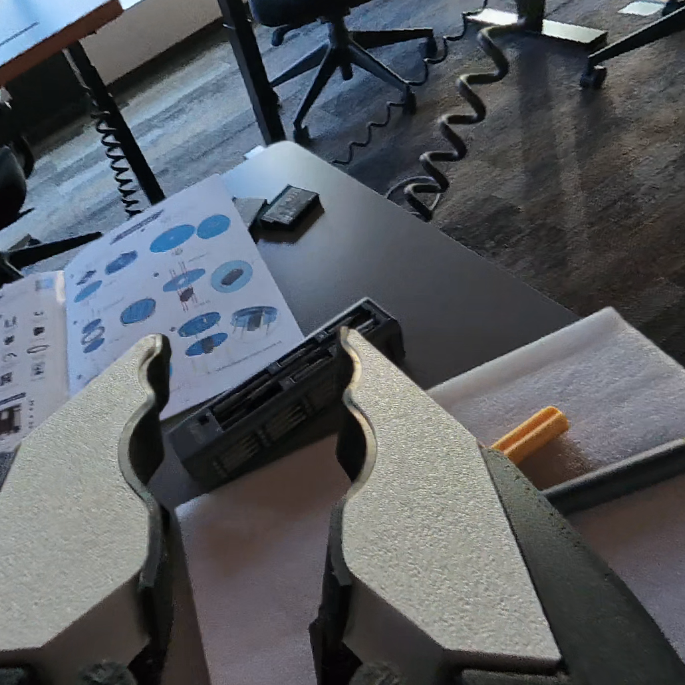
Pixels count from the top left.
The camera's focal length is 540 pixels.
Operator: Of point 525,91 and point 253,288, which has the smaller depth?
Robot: Point 253,288
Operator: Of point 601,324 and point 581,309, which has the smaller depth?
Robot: Point 601,324
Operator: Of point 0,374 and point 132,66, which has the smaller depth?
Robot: Point 0,374
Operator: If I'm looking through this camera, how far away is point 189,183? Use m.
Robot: 2.1 m
